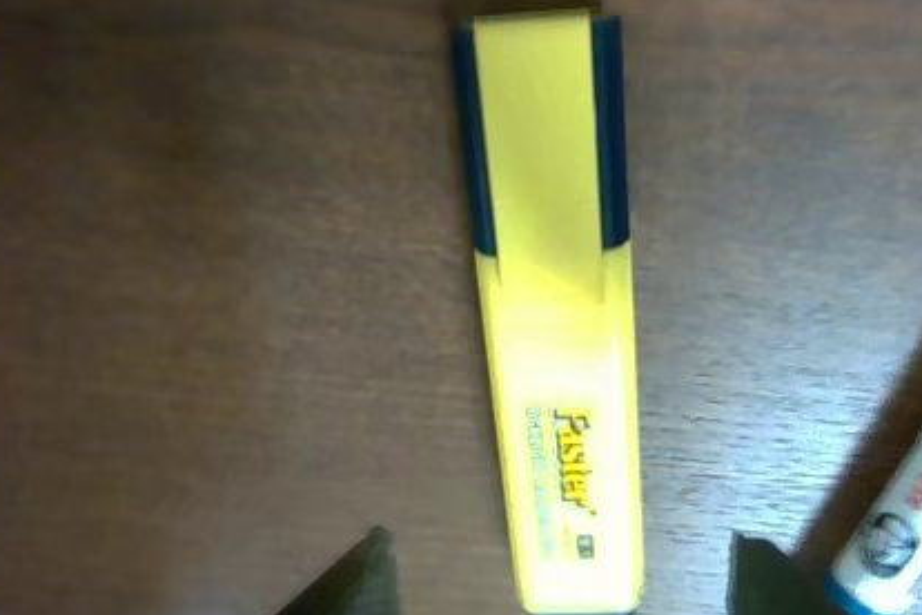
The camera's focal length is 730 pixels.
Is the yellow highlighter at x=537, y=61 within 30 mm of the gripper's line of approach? no
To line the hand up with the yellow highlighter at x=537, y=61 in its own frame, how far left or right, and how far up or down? left: 0.2 in, up: 2.4 in
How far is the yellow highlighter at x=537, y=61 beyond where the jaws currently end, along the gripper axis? 1.2 in
